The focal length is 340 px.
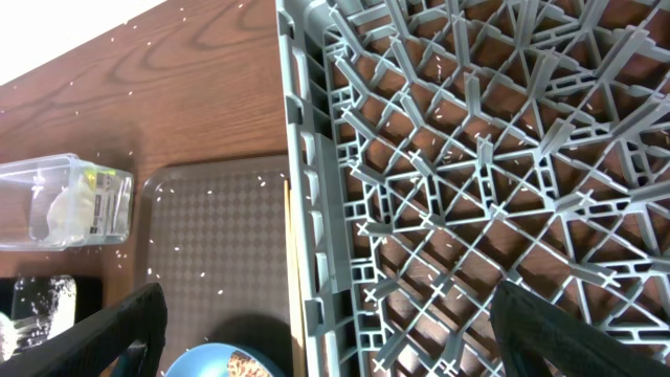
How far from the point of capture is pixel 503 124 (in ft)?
1.035

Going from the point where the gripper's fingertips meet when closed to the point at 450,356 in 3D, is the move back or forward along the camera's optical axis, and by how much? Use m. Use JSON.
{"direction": "forward", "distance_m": 0.182}

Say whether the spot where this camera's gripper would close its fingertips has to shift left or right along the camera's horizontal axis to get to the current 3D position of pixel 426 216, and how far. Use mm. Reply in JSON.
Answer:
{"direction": "right", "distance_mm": 93}

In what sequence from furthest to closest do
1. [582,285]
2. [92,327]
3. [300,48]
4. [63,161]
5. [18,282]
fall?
[18,282]
[63,161]
[300,48]
[582,285]
[92,327]

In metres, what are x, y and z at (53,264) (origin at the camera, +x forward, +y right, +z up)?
(0.600, -0.496, -0.139)

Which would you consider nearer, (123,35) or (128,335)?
(128,335)

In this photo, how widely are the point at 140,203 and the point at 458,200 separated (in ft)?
1.520

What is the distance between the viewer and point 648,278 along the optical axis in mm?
263

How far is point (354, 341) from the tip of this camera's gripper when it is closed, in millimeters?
285

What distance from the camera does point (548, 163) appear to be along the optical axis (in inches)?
11.79

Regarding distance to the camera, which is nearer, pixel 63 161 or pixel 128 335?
pixel 128 335

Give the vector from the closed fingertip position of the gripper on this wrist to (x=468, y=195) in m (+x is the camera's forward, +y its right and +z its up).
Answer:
(0.228, 0.130, 0.027)

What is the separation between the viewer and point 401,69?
368 mm

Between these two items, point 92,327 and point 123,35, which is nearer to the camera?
point 92,327

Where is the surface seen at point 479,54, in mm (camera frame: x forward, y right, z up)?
(340, 149, 133)

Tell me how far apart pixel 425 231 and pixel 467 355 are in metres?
0.119

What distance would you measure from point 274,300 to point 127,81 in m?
0.471

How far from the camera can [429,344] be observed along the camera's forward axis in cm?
33.1

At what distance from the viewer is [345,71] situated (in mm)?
348

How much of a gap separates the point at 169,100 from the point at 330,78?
29.2 cm

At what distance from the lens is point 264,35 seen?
0.479 meters

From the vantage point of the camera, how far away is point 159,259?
49.6 cm

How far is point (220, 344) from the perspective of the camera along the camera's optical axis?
389 mm

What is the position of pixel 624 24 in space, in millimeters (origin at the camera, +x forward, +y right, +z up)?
(293, 254, 141)

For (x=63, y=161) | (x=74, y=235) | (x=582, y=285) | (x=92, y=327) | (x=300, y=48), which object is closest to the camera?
(x=92, y=327)

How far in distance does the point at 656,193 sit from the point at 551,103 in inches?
4.17

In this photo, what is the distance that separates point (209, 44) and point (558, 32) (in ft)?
1.494
